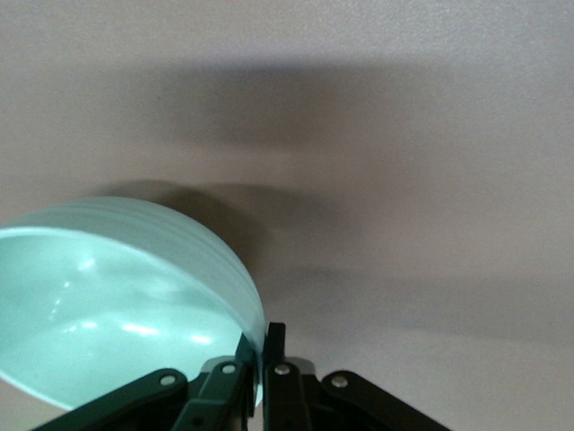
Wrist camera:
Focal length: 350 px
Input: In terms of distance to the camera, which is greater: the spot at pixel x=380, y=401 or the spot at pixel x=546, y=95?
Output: the spot at pixel x=546, y=95
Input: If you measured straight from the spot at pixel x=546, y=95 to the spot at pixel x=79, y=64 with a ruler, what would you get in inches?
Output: 7.7 inches
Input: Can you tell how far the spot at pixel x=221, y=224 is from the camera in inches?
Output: 7.0 inches
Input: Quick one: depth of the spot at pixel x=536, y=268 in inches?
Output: 6.3 inches
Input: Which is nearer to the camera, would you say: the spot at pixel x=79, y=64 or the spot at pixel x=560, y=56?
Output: the spot at pixel x=560, y=56
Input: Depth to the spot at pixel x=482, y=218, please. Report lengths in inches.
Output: 6.1 inches
